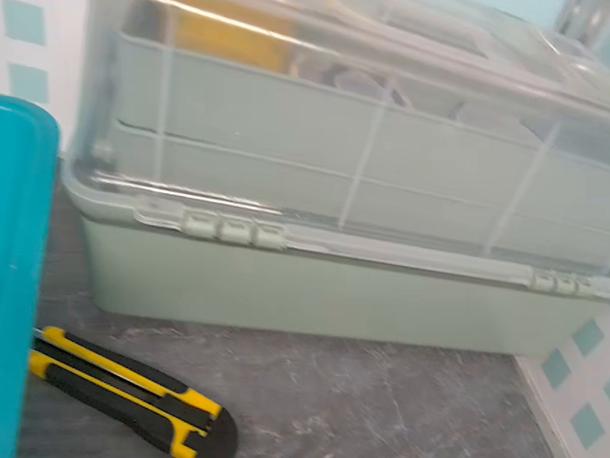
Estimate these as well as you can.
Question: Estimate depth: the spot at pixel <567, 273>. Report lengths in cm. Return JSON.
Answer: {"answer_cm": 37.1}

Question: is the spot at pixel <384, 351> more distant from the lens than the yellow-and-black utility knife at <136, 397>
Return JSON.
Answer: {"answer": true}

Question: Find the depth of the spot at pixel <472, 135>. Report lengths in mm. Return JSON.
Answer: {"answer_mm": 316}

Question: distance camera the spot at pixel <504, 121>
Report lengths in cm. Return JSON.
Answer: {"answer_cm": 31.8}

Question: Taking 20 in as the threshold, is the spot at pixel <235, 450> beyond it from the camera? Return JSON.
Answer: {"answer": false}

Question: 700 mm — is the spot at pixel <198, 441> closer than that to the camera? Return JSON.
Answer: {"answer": true}

